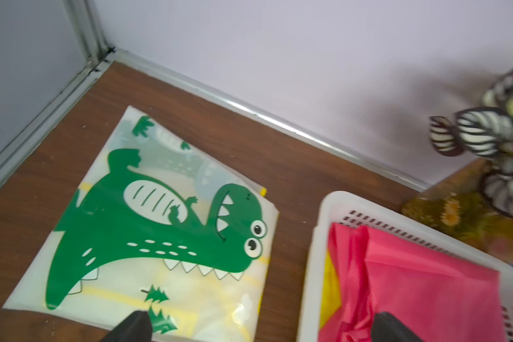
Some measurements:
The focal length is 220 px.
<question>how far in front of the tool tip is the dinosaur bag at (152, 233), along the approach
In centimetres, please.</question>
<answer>approx. 13.5 cm</answer>
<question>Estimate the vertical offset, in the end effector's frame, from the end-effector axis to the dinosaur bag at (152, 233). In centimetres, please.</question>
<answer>down by 6.2 cm</answer>
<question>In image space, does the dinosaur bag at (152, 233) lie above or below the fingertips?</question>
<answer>above</answer>
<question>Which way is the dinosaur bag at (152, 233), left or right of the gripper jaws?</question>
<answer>left</answer>
